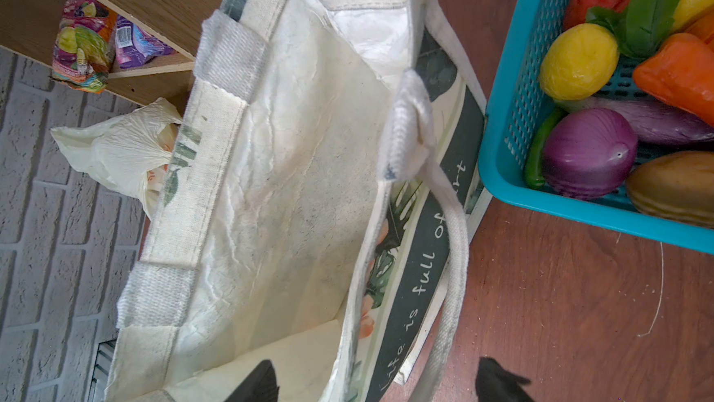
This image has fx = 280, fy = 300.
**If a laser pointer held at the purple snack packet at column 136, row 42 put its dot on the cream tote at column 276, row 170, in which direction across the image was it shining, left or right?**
right

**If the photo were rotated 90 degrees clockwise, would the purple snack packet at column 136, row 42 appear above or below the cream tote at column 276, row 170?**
above

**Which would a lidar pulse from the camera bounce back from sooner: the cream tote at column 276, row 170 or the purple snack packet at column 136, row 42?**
the cream tote

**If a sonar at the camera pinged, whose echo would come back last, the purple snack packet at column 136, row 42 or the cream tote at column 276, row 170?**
the purple snack packet

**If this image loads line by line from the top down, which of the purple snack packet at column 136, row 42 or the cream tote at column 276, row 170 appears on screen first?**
the purple snack packet

